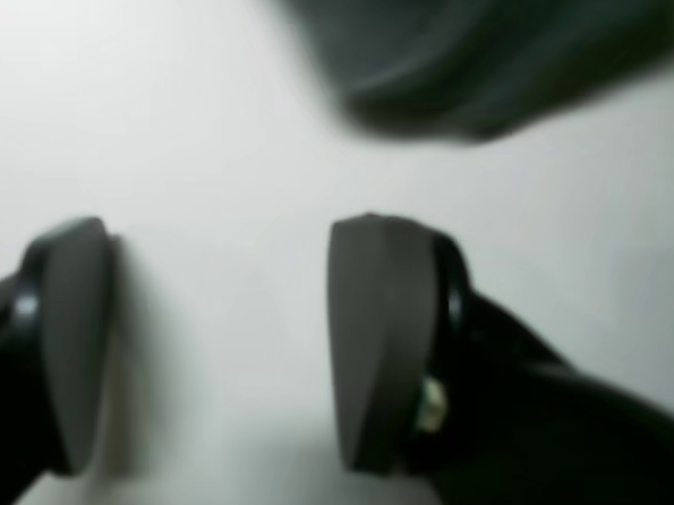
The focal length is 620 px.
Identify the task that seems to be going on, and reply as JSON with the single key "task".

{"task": "handling a dark piece of cloth with a gripper"}

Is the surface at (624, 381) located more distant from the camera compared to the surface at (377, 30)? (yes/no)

yes

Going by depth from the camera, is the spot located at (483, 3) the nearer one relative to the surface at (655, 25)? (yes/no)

yes

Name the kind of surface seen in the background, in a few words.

A plain white surface

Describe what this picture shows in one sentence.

A blurry close-up shows two dark gripper fingers, open over a plain white surface, with a dark grey-green item that looks like fabric at the top right.

